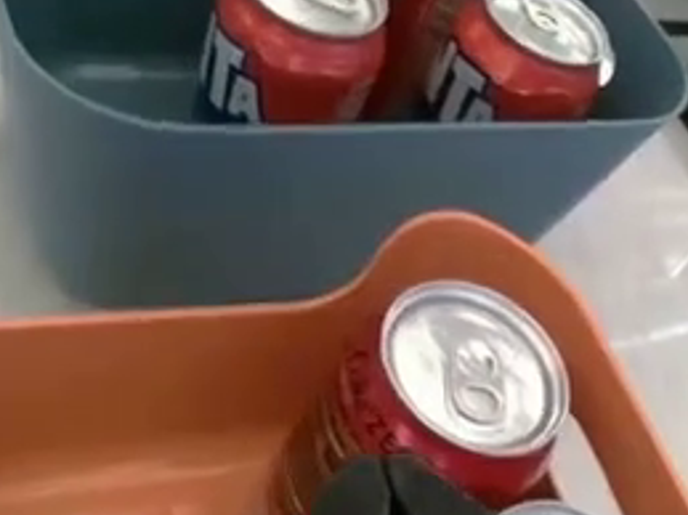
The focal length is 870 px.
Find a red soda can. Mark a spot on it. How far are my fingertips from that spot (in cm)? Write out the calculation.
Where the fingertips would meet: pixel (393, 509), depth ~ 10.9 cm
Red soda can: pixel (296, 43), depth ~ 29.8 cm
Forward = object depth - fingertip depth = 29.8 - 10.9 = 18.9 cm
Right of the fingertips ~ -1.5 cm
Down from the fingertips ~ -12.8 cm
Total distance = sqrt(forward**2 + right**2 + down**2) = sqrt(18.9**2 + (-1.5)**2 + (-12.8)**2) = 22.9 cm
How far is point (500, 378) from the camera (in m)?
0.23
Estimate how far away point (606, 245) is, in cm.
47.6
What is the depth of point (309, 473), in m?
0.26
